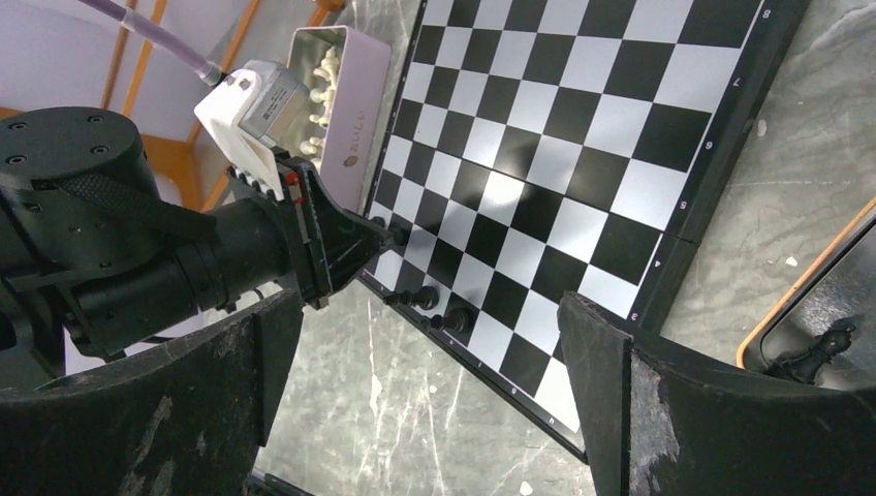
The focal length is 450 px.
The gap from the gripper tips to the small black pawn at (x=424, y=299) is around 20.4 cm.
